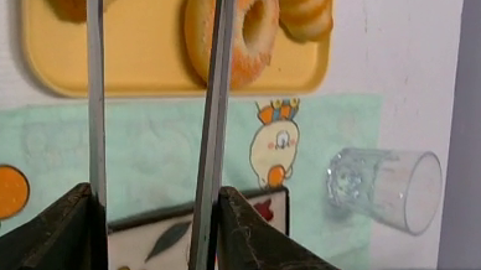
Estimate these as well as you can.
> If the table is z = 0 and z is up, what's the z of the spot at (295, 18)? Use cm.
2.1 centimetres
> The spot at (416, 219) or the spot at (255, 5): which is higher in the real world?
the spot at (416, 219)
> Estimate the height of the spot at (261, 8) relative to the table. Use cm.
3.2 centimetres
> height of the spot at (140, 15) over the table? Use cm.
0.0 centimetres
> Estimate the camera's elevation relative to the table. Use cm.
27.6 centimetres
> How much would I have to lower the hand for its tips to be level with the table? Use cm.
16.2 centimetres
